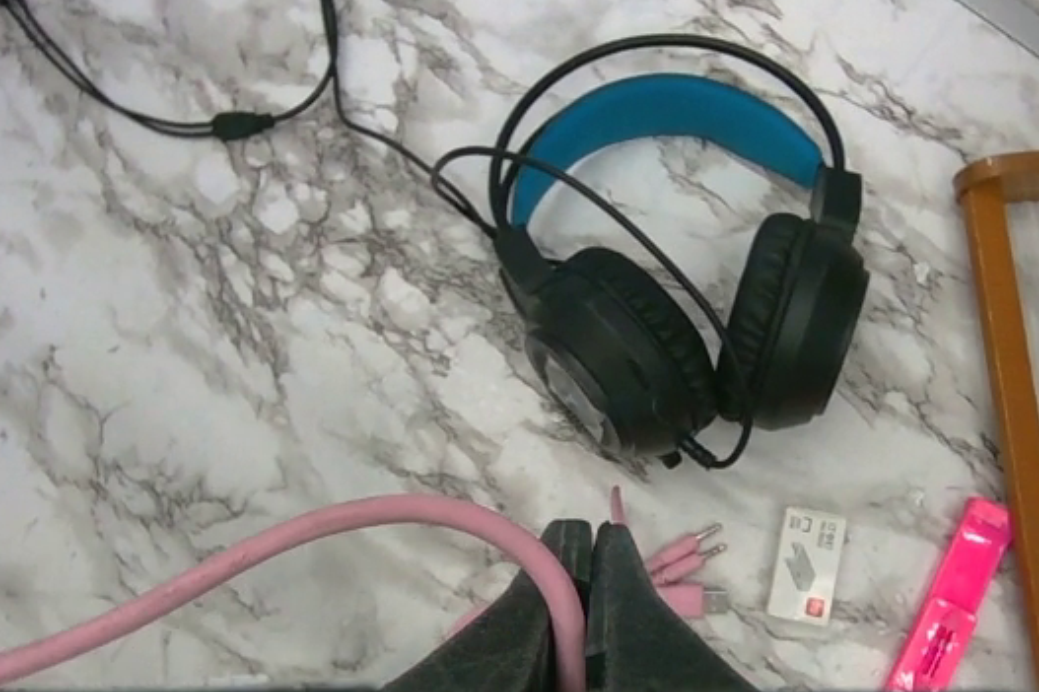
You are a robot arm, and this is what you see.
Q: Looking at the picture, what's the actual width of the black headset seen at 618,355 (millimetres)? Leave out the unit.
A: 161
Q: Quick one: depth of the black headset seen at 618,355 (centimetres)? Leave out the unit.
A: 36.2
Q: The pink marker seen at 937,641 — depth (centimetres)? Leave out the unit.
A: 41.8
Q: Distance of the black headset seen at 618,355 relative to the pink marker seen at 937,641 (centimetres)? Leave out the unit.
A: 21.4
